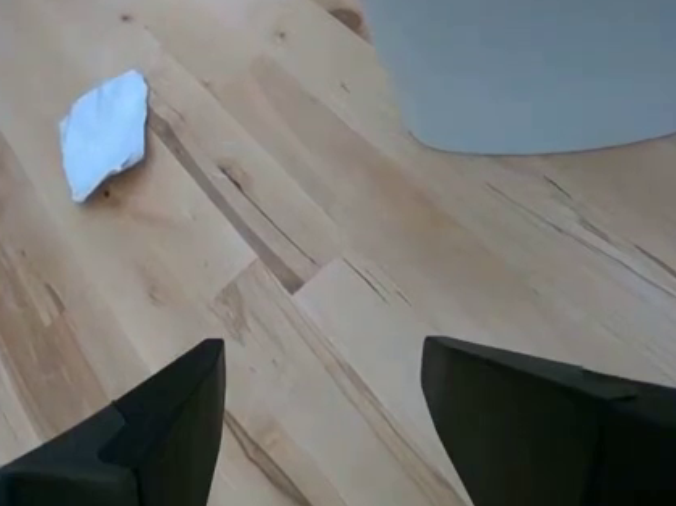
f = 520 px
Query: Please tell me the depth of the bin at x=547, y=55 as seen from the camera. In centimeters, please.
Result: 19.9
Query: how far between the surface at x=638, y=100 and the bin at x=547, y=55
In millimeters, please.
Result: 56
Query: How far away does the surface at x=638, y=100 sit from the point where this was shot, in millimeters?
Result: 229
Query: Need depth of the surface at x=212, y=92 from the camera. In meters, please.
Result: 0.334
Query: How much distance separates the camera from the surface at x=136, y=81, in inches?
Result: 13.8
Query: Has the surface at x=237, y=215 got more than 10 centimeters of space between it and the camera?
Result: yes
